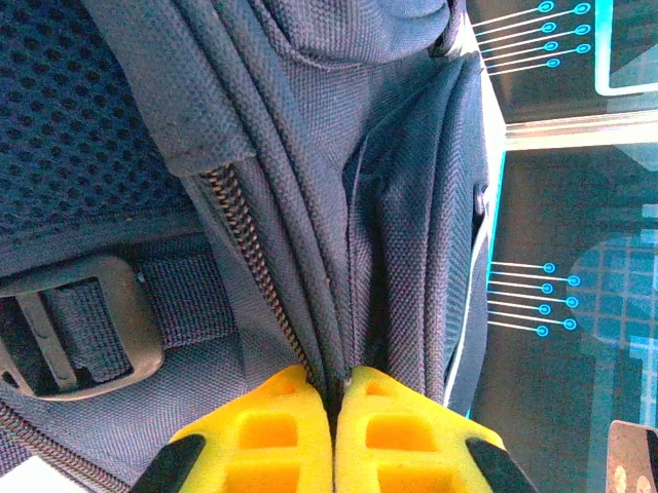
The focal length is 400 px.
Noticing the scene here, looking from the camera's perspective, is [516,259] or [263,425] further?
[516,259]

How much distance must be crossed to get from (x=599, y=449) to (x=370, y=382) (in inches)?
27.69

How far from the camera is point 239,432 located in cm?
6.7

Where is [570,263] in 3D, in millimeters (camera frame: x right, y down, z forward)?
(409, 28, 670)

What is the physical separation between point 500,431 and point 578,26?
24.38 inches

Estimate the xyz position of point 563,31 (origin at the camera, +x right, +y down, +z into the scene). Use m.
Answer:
(0.319, -0.288, 0.534)

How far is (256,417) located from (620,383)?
0.716 metres

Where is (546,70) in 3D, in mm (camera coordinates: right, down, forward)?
(334, -267, 604)

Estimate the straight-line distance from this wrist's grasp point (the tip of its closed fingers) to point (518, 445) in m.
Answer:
0.703

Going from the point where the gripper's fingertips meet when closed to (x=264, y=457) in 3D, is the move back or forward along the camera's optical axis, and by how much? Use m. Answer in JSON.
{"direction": "back", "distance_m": 0.034}

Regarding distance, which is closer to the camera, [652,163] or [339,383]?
[339,383]

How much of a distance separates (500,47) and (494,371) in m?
0.522

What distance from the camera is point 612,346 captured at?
613 millimetres

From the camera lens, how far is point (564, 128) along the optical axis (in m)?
0.703

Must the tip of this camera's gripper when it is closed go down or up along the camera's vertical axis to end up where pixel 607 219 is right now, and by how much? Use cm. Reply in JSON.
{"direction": "up", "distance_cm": 7.9}

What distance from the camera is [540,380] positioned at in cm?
65.5

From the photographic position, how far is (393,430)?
0.234 ft

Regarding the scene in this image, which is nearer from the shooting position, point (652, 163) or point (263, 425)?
point (263, 425)

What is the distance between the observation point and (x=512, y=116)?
28.55 inches

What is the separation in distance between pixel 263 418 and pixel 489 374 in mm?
722

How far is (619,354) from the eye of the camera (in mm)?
606

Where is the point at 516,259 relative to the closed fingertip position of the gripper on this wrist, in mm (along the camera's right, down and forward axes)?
(340, -12, 626)

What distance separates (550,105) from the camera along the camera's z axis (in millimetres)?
674

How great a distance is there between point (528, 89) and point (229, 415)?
736 mm

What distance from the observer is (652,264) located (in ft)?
1.996
